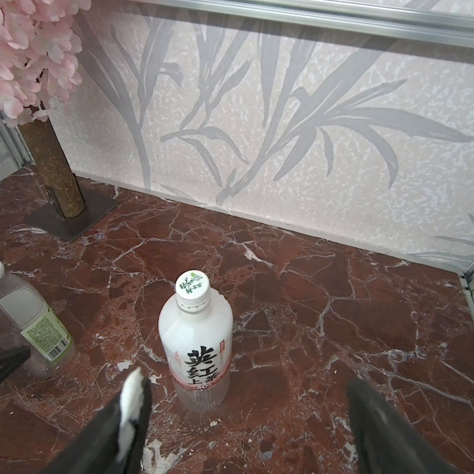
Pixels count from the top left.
### Is the gap between the fingertips and the marble at (341,312) smaller than 62 centimeters?
yes

### State the lateral offset of the plain white bottle cap at (192,286) with respect to the gripper tips. Reply in plain English.
Roughly 4.9 centimeters to the left for the plain white bottle cap at (192,286).

### Give me the range from the camera to the plain white bottle cap at (192,286). Tell me briefly.
Approximately 23.8 centimeters.

